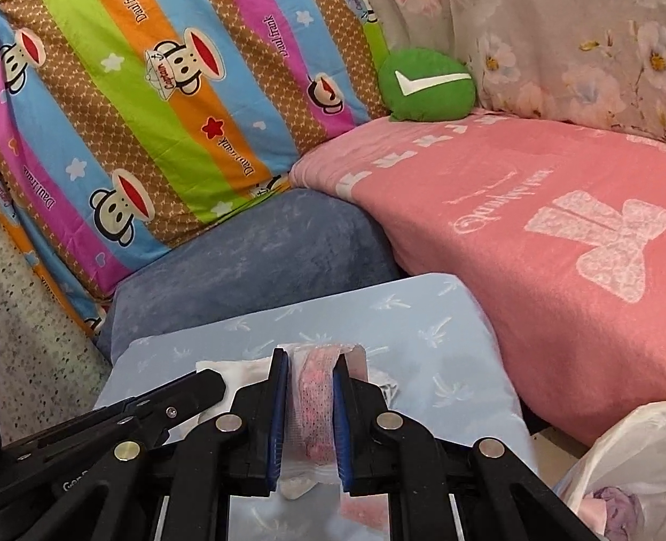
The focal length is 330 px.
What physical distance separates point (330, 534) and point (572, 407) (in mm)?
353

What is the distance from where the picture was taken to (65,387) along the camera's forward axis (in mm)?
684

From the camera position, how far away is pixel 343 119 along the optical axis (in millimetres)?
1064

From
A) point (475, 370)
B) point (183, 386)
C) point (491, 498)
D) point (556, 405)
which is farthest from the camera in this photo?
point (556, 405)

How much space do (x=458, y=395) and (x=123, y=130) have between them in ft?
3.126

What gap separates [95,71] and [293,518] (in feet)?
3.434

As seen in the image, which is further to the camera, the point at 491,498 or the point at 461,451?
the point at 461,451

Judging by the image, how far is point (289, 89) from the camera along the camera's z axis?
919mm

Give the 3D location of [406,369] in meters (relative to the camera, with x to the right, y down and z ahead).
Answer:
(0.088, 0.115, 0.371)

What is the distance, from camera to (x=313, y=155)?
41.23 inches

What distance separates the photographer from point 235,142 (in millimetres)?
910

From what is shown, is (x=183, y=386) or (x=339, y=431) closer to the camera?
(x=339, y=431)

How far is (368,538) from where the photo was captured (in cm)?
22.1

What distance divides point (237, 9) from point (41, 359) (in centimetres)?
115.5

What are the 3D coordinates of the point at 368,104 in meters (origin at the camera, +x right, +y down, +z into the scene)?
(0.138, -0.603, 1.094)

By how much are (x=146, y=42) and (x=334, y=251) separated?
782 mm

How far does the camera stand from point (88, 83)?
0.599 metres

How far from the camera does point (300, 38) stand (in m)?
0.861

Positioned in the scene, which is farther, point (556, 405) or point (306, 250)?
point (306, 250)

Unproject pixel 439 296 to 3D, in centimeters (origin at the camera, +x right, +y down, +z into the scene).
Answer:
(15.1, 3.5, 45.3)

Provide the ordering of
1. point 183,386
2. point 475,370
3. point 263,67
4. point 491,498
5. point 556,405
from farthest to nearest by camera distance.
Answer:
point 263,67 > point 556,405 > point 475,370 > point 183,386 > point 491,498

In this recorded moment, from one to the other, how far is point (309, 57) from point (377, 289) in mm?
830

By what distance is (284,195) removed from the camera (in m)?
1.041
